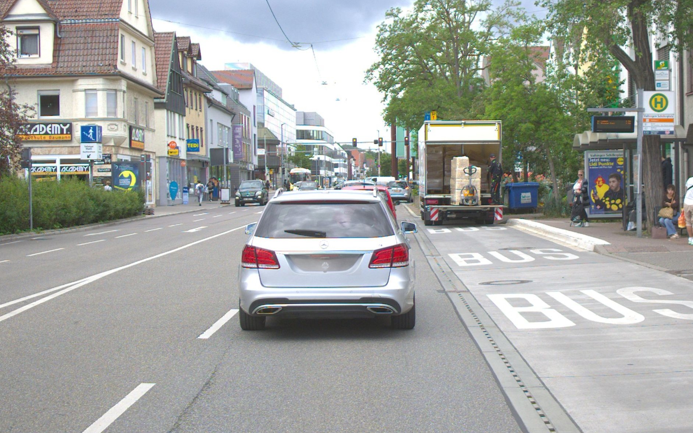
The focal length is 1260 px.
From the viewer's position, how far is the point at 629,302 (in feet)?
50.4

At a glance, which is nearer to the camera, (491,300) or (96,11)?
(491,300)

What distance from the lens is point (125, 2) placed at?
67085mm

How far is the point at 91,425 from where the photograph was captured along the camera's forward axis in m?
8.11

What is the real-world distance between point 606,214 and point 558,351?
2730cm

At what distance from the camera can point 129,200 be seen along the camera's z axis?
5189cm

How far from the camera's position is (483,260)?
951 inches

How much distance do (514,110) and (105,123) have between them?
1819 centimetres

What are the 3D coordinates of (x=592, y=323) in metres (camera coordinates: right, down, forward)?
(2.63, 1.13, 13.48)

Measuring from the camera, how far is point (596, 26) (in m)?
28.7

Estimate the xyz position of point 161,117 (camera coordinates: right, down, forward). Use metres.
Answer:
(-11.22, -5.94, 76.28)

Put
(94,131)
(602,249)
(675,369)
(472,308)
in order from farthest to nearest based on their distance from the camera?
(94,131), (602,249), (472,308), (675,369)

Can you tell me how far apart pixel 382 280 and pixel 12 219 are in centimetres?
2905

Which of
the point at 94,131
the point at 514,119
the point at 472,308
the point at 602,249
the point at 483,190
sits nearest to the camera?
the point at 472,308

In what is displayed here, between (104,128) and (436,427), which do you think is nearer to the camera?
(436,427)

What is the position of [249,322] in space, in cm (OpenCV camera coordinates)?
(-97, 106, 1272)

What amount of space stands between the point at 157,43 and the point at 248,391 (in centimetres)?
6792

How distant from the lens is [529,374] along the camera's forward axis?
10.2m

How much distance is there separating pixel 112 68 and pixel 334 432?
195 feet

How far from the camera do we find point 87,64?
6554cm

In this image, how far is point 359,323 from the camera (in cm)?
1215

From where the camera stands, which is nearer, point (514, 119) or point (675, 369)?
point (675, 369)

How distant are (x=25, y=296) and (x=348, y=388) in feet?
27.5
